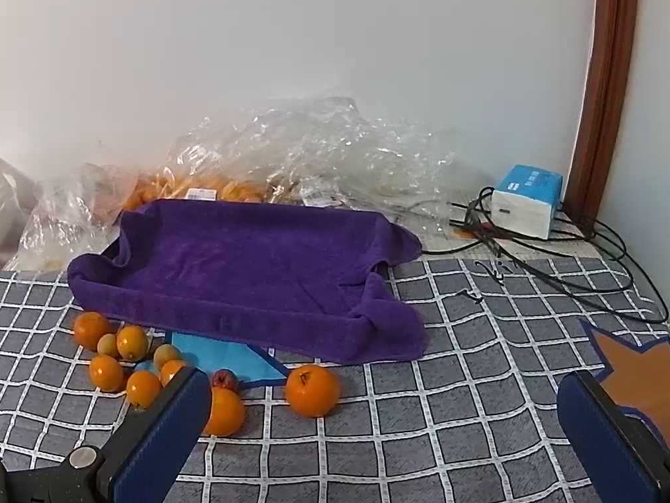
which is nearer, the larger orange located at [312, 387] or the blue-white box
Answer: the larger orange
Would you mind estimating how wide the larger orange located at [312, 387] is (centimetres)?
Answer: 4.2cm
